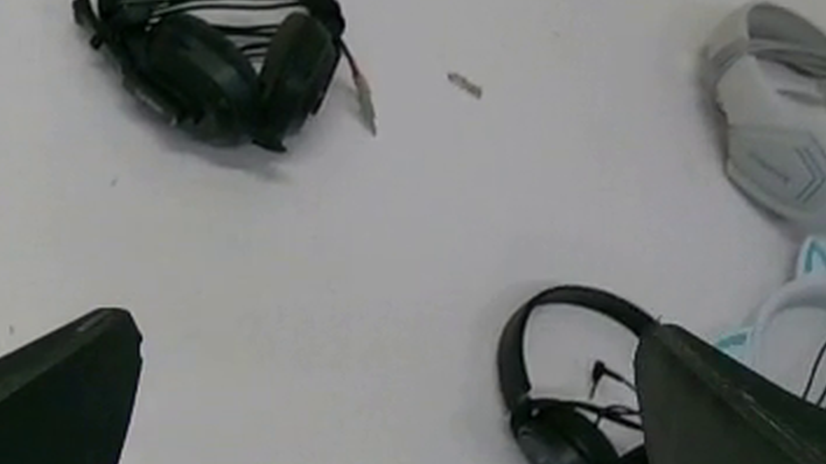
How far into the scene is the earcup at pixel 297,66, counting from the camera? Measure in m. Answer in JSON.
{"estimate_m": 0.57}
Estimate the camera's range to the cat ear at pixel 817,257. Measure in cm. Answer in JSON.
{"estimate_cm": 77}
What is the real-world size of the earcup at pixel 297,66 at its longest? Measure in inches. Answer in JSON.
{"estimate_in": 4}
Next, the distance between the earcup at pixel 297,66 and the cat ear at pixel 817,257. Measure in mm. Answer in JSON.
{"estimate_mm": 478}
